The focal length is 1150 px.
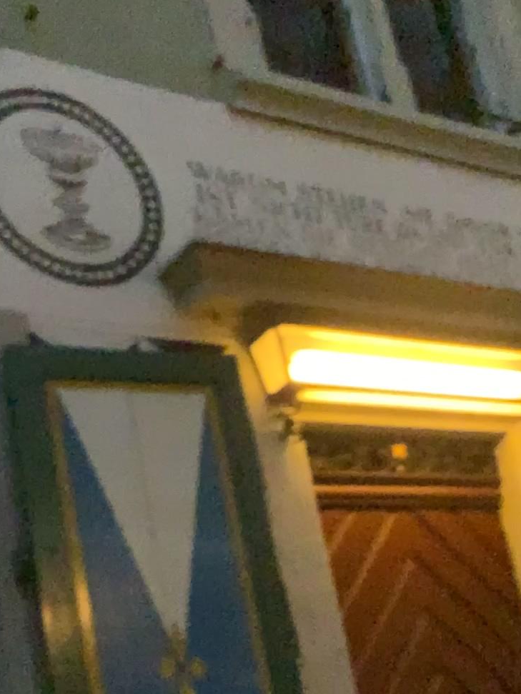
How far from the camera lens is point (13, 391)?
10.6 feet

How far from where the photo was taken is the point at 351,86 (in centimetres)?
493

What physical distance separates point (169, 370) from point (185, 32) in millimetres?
1469

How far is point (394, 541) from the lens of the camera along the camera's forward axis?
4.07m

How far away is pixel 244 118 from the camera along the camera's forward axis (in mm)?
4285

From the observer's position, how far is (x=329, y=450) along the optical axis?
402cm

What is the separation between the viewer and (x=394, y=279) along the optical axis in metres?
4.19

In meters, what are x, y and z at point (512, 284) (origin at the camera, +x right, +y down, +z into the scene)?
(1.01, -0.25, 4.66)

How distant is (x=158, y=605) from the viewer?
3110 mm

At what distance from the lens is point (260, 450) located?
11.8 ft

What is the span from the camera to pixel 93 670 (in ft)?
9.53

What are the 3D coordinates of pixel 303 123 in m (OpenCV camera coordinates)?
(0.16, -0.84, 4.46)

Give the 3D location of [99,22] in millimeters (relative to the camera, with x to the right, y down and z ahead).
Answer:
(-550, -1107, 4063)
